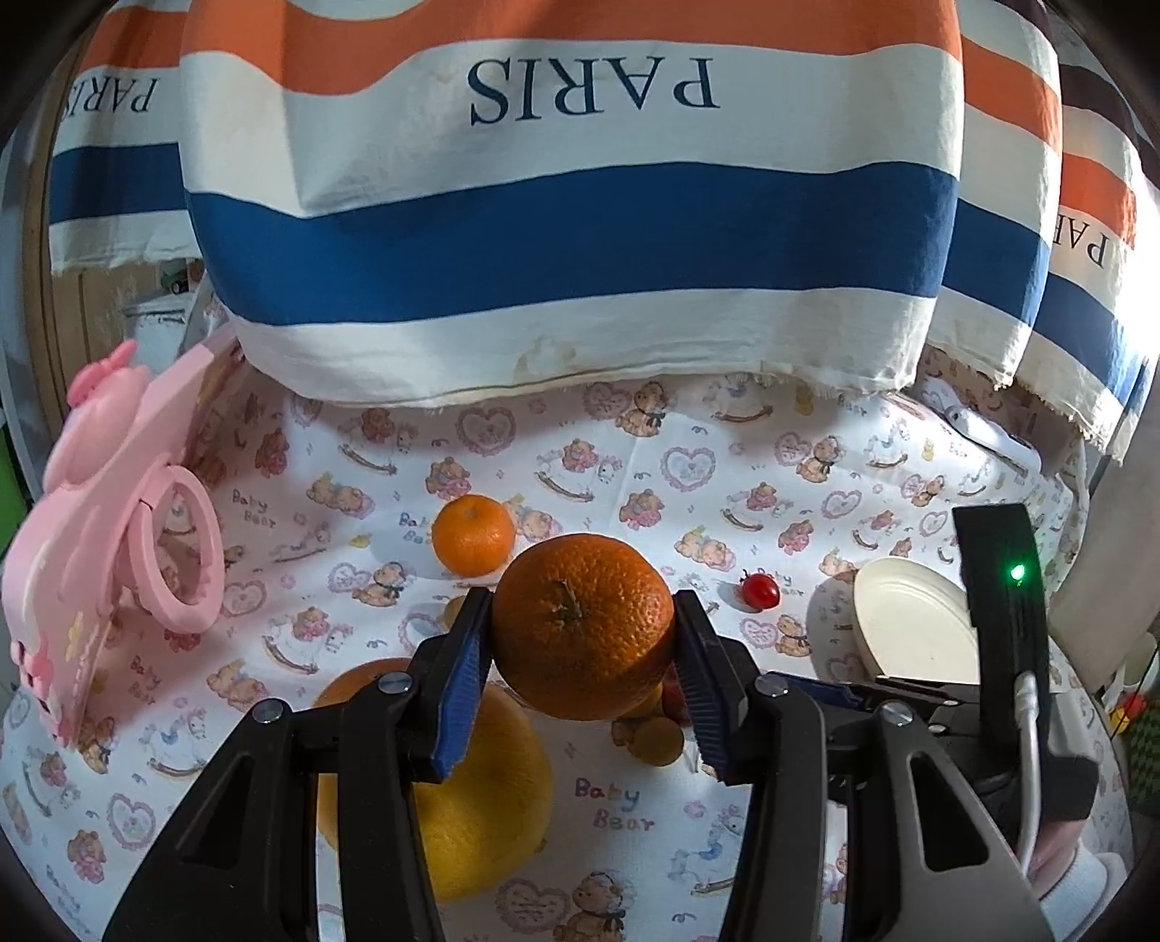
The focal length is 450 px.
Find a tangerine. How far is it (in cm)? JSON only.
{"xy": [581, 613], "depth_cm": 10.2}
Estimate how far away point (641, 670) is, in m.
0.100
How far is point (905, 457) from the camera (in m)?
0.273
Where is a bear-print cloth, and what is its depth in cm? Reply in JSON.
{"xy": [718, 475], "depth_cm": 28.7}
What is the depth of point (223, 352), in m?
0.181
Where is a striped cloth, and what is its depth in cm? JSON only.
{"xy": [441, 201], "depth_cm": 17.0}
